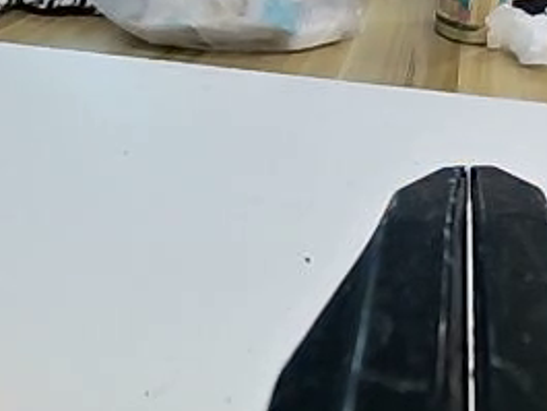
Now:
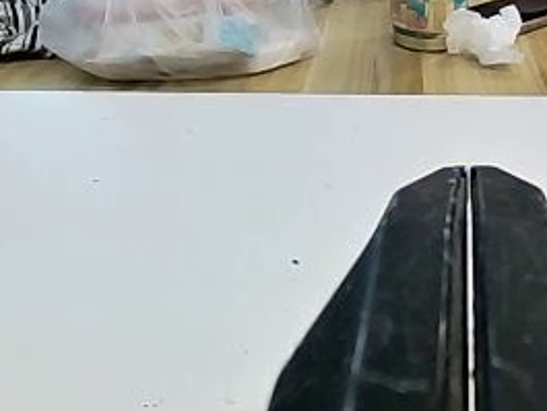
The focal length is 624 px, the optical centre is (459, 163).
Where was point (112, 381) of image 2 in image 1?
[117, 363]
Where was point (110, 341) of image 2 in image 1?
[120, 322]
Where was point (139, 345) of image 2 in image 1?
[146, 329]
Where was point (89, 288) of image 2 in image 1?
[107, 263]
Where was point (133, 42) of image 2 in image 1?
[178, 10]
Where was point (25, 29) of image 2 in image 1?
out of view
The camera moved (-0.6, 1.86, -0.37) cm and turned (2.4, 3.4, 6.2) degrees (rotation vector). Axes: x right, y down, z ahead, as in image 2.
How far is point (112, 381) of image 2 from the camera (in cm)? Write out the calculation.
In image 1: (117, 363)
Lens distortion: small
Without the rotation = (117, 363) rotated by (-2.4, -3.4, -6.2) degrees = (88, 440)
Disparity in y = 440 - 381 = 59 px
Pixels from centre = 440 - 163 = 277 px
Depth = (focal length × move down - pixels from centre × move ahead) / disparity = (624 × 1.86 - 277 × (-0.37)) / 59 = (1160.64 - (-102.49)) / 59 = 1263.13 / 59 = 21.4 cm
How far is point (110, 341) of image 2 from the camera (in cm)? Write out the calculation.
In image 1: (120, 322)
Lens distortion: small
Without the rotation = (120, 322) rotated by (-2.4, -3.4, -6.2) degrees = (87, 396)
Disparity in y = 396 - 341 = 55 px
Pixels from centre = 396 - 163 = 233 px
Depth = (focal length × move down - pixels from centre × move ahead) / disparity = (624 × 1.86 - 233 × (-0.37)) / 55 = (1160.64 - (-86.21)) / 55 = 1246.85 / 55 = 22.7 cm
